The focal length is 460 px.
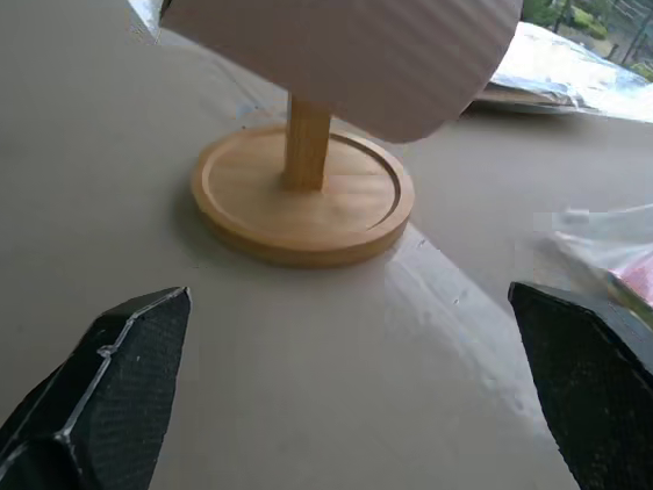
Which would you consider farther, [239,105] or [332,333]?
[239,105]

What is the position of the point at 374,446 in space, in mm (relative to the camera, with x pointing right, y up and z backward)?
(18, -76, -171)

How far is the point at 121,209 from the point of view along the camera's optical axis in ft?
0.83

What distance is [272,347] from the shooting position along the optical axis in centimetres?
20.5

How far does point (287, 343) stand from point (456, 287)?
9.2cm

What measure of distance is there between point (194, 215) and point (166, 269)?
46 millimetres

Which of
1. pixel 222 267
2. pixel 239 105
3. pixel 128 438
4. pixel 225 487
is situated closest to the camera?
pixel 128 438

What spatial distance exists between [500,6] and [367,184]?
0.14 metres

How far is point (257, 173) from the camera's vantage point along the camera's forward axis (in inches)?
10.90

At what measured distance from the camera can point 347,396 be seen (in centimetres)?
18.8

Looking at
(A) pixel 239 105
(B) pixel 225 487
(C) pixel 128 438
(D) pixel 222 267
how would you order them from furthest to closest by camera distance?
(A) pixel 239 105 → (D) pixel 222 267 → (B) pixel 225 487 → (C) pixel 128 438

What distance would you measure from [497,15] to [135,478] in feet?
0.57

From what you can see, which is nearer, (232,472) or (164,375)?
(164,375)

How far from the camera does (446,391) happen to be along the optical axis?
0.625ft

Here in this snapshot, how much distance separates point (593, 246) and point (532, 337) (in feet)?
0.66

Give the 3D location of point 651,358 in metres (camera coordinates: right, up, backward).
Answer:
(0.046, -0.016, -0.066)

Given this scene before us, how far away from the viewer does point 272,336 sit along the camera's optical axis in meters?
0.21

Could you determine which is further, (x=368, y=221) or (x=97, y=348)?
(x=368, y=221)

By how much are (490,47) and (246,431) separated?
0.17m

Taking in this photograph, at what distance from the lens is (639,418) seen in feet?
0.21

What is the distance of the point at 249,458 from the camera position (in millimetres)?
165

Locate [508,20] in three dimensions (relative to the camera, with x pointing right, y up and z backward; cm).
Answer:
(6.5, 8.0, -16.6)

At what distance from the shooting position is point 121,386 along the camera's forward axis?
0.07 m
